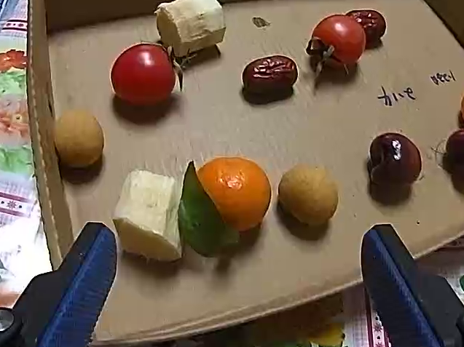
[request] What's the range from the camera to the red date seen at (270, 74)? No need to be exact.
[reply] That's 24 centimetres.
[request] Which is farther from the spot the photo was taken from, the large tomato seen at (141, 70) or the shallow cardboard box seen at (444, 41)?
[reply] The shallow cardboard box, by depth.
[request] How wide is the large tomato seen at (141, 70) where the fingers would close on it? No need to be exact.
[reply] About 3 centimetres across.
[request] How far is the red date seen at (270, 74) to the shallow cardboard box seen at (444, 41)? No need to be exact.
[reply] Best guess: 16 centimetres.
